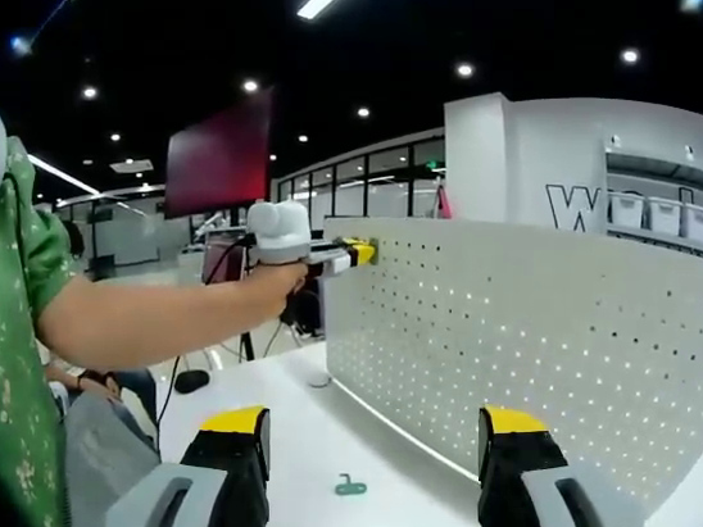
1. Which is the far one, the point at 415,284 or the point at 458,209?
The point at 458,209 is deeper.
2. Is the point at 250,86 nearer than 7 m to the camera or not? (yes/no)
yes
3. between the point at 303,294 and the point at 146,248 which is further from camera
Probably the point at 146,248.
